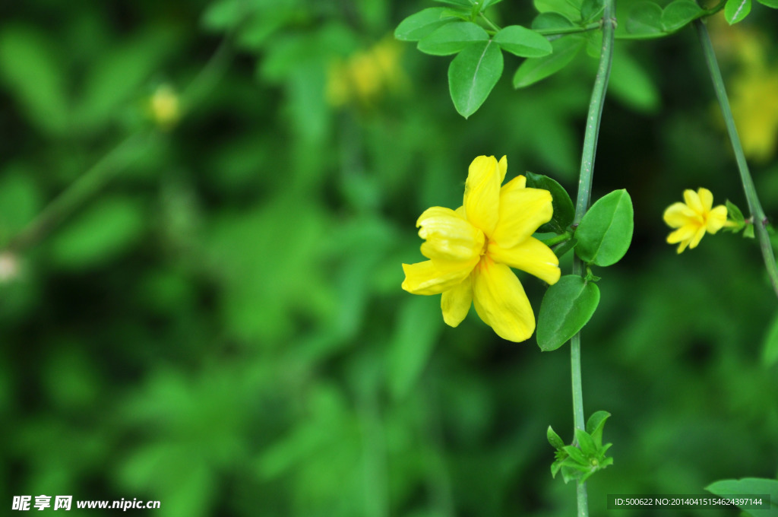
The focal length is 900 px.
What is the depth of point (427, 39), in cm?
21.5
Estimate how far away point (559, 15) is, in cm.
23.2
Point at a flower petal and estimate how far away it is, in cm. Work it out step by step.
Position in the image: (501, 301)
Edges: (481, 261), (523, 340)
Size in pixels = √((523 - 481)² + (340 - 261)²) = 89 px
Real size ≈ 2.1 cm
Distance from the camera = focal length × real size / size in pixels = 900 × 2.1 / 89 = 21.2 cm
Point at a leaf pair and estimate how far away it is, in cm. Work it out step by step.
Position in the image: (592, 250)
Edges: (545, 350), (625, 191)
Size in pixels = √((625 - 545)² + (350 - 191)²) = 178 px
Real size ≈ 4.1 cm
Distance from the camera = focal length × real size / size in pixels = 900 × 4.1 / 178 = 20.7 cm
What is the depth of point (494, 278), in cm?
21.0
